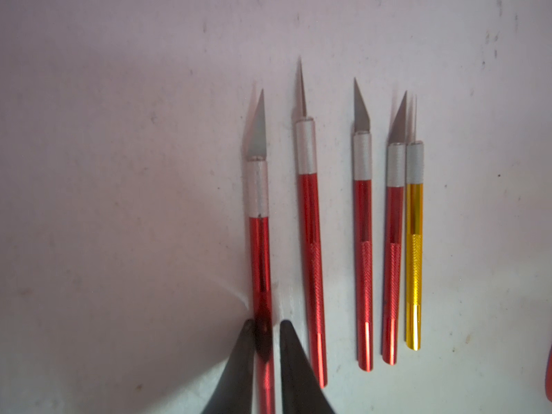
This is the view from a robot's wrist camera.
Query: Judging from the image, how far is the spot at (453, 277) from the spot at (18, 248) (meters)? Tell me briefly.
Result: ~0.224 m
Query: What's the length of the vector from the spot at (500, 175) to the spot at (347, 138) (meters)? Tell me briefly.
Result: It's about 0.154 m.
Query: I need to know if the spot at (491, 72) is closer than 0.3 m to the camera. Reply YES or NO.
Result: YES.
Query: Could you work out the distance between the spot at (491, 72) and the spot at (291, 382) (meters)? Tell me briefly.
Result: About 0.217 m apart.
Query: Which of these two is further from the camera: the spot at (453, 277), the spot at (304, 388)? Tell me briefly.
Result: Looks like the spot at (453, 277).
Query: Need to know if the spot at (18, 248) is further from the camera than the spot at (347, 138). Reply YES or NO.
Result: NO.
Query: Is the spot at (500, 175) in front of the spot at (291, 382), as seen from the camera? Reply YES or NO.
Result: NO.
